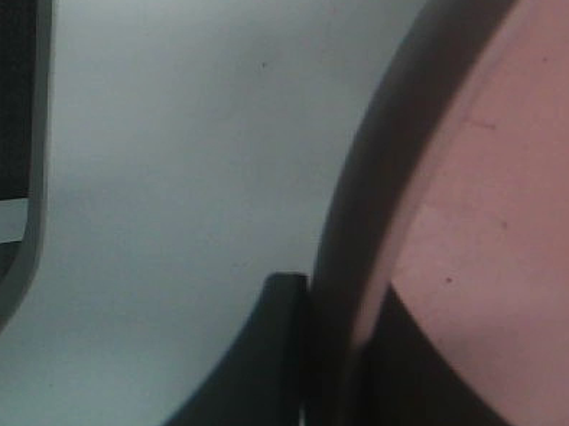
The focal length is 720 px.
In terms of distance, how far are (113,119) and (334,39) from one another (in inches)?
2.97

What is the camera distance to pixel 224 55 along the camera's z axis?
0.214 metres

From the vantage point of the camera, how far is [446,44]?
81 millimetres

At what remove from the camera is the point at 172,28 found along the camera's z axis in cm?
20.3

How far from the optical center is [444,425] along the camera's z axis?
0.248 feet

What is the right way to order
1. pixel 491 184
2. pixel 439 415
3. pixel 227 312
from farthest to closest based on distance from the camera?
pixel 227 312 → pixel 491 184 → pixel 439 415

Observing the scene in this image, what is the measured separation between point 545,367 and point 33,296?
149mm

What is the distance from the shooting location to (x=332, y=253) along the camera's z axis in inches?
3.69

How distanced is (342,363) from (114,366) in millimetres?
162

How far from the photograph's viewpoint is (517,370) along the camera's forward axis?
0.421 ft

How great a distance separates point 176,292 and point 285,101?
0.071m

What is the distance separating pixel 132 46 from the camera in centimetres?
20.1

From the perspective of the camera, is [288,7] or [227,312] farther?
[227,312]

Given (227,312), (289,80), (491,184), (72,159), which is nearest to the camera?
(491,184)

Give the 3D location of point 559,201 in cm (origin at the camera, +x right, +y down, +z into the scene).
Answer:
(4.6, -0.2, 11.9)

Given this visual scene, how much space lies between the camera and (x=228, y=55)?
0.215 metres

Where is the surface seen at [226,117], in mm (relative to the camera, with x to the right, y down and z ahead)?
(-18, -30, 223)

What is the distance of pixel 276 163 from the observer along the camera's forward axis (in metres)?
0.240

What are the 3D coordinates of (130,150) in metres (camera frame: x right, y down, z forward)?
(-0.045, -0.018, 0.213)

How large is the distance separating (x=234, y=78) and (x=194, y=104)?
0.59 inches

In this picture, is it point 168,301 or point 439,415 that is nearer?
point 439,415

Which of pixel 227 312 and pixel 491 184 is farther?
pixel 227 312

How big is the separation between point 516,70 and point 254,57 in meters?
0.129
